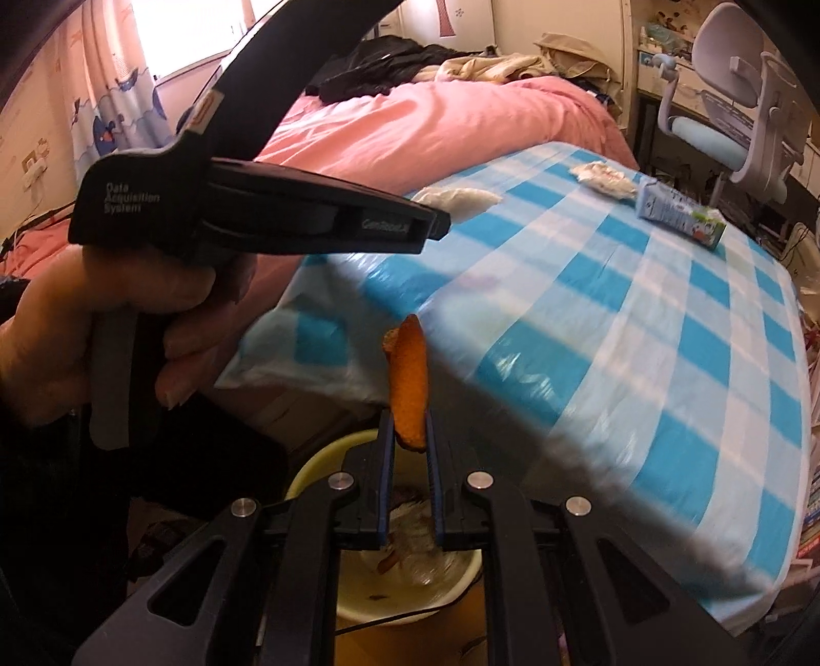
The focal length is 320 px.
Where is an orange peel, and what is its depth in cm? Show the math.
Location: (409, 382)
Edge pixels: (388, 386), (428, 382)
Span in pixels = √((428 − 388)² + (386 − 382)²) = 40 px
Actual span ≈ 1.7 cm
Distance from the camera = focal length × actual span / span in pixels = 320 × 1.7 / 40 = 13.6 cm
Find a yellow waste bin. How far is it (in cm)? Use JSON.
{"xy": [410, 579], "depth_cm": 34.4}
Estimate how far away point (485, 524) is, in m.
0.066
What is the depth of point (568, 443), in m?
0.147
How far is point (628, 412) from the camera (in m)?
0.145
